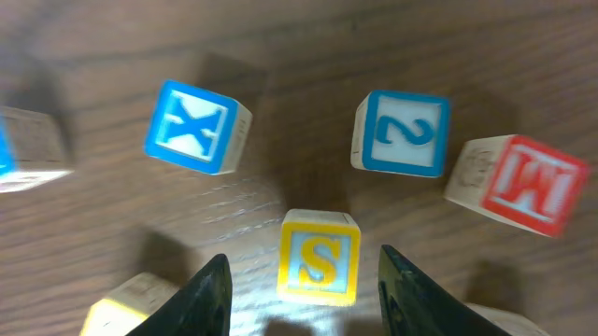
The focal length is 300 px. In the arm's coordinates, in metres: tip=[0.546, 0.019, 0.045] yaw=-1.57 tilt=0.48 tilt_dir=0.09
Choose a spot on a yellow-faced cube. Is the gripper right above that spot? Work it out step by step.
Yellow-faced cube: at (320, 237)
Spot straight below the gripper: (297, 263)
Offset right in the image ≈ 0.009 m
Offset up in the image ≈ 0.009 m
Image right, in the arm's axes = (cos(yaw), sin(yaw)) = (cos(-1.57), sin(-1.57)) = (0.001, -1.000)
Image up, in the arm's axes = (-sin(yaw), cos(yaw)) = (1.000, 0.001)
Move = offset right × image right + offset up × image up = 0.009 × (0.001, -1.000) + 0.009 × (1.000, 0.001) = (0.009, -0.009) m
Goal = tip + move = (0.546, 0.019) + (0.009, -0.009) = (0.555, 0.010) m
Length of the move = √(0.009² + (-0.009)²) = 0.013 m
Lined up (within 0.02 m)? 0.013 < 0.02, so yes
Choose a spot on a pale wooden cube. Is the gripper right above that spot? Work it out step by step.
Pale wooden cube: at (34, 162)
Spot straight below the gripper: (297, 263)
Offset right in the image ≈ -0.115 m
Offset up in the image ≈ 0.036 m
Image right, in the arm's axes = (cos(yaw), sin(yaw)) = (cos(-1.57), sin(-1.57)) = (0.001, -1.000)
Image up, in the arm's axes = (-sin(yaw), cos(yaw)) = (1.000, 0.001)
Move = offset right × image right + offset up × image up = -0.115 × (0.001, -1.000) + 0.036 × (1.000, 0.001) = (0.036, 0.115) m
Goal = tip + move = (0.546, 0.019) + (0.036, 0.115) = (0.582, 0.134) m
Length of the move = √(0.036² + 0.115²) = 0.121 m
Lined up (within 0.02 m)? 0.121 ≥ 0.02, so no
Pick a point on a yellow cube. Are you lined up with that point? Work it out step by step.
Yellow cube: at (134, 301)
Spot straight below the gripper: (297, 263)
Offset right in the image ≈ -0.067 m
Offset up in the image ≈ -0.021 m
Image right, in the arm's axes = (cos(yaw), sin(yaw)) = (cos(-1.57), sin(-1.57)) = (0.001, -1.000)
Image up, in the arm's axes = (-sin(yaw), cos(yaw)) = (1.000, 0.001)
Move = offset right × image right + offset up × image up = -0.067 × (0.001, -1.000) + (-0.021) × (1.000, 0.001) = (-0.021, 0.067) m
Goal = tip + move = (0.546, 0.019) + (-0.021, 0.067) = (0.525, 0.086) m
Length of the move = √((-0.021)² + 0.067²) = 0.070 m
Lined up (within 0.02 m)? 0.070 ≥ 0.02, so no
